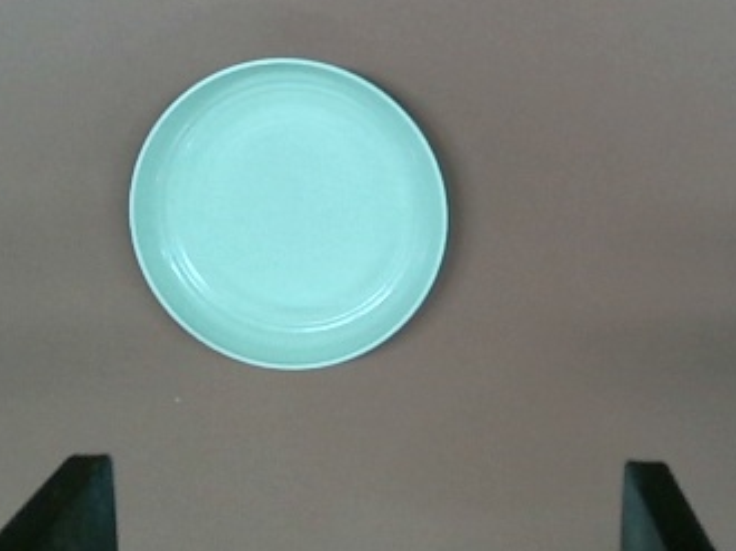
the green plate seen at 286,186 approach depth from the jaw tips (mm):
396
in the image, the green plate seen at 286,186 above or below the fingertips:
above
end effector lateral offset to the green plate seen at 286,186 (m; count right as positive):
-0.080
